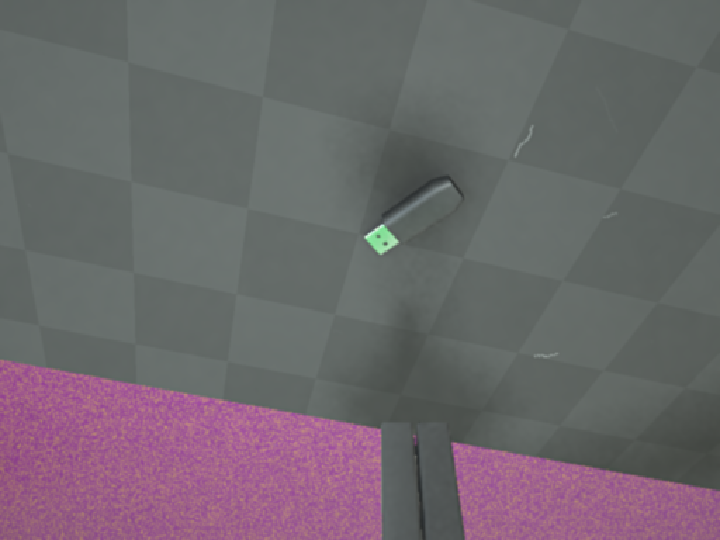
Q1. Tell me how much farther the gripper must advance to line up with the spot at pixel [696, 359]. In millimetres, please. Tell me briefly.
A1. Estimated 118 mm.

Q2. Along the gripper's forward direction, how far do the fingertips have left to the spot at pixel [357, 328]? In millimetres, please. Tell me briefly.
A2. The spot at pixel [357, 328] is 120 mm ahead.

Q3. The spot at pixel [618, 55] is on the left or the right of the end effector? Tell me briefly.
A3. Confirmed: right.

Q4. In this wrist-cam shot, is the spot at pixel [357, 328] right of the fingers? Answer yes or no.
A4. no

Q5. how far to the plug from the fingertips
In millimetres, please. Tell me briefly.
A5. approx 111 mm

